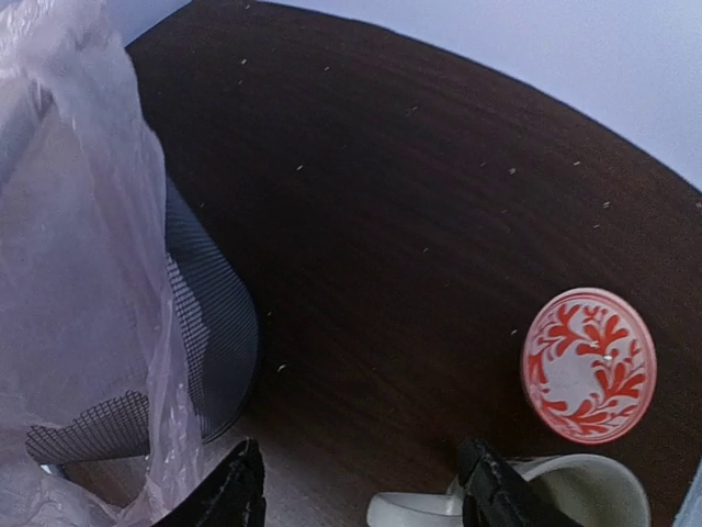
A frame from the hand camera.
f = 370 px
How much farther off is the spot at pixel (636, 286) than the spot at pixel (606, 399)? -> 0.061 m
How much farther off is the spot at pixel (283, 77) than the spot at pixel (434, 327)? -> 0.159 m
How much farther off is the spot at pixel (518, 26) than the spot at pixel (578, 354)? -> 0.114 m
